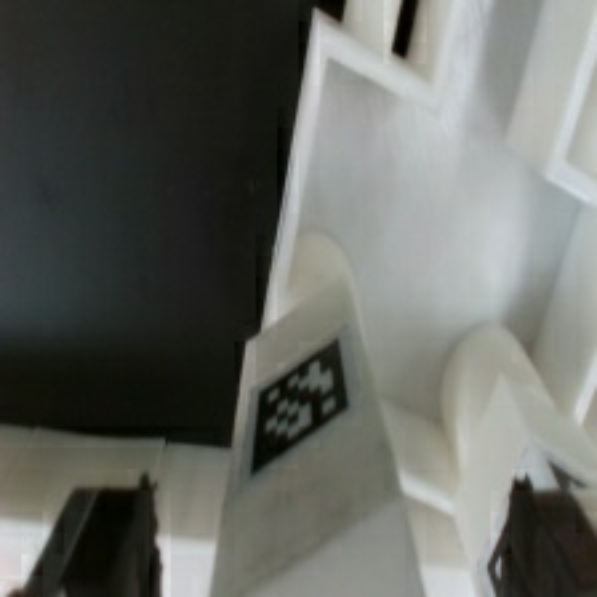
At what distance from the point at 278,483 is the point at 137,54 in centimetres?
9.7

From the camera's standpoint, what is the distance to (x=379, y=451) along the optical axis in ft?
0.221

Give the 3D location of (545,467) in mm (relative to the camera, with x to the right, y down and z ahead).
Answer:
(65, 26, 113)

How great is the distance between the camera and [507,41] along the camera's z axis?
0.132 metres

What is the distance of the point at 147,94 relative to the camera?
0.443ft

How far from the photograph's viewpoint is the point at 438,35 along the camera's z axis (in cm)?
11.8

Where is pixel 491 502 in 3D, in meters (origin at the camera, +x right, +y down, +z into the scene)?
(0.057, 0.035, 0.127)

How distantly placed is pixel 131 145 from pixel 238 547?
0.098m

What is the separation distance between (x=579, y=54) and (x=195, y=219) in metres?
0.119

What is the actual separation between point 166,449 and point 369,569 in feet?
0.389

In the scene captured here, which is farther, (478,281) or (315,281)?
(478,281)

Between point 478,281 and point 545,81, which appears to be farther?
point 478,281

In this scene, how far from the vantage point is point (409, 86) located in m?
0.116

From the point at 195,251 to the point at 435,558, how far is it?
0.102 meters

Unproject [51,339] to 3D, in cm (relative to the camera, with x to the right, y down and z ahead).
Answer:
(-9.1, 0.9, 15.4)

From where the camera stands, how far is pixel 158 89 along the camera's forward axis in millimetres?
135

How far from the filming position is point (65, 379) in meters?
0.158

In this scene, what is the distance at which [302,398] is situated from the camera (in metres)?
0.087

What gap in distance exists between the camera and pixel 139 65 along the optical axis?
0.436ft

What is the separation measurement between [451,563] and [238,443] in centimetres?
9.5
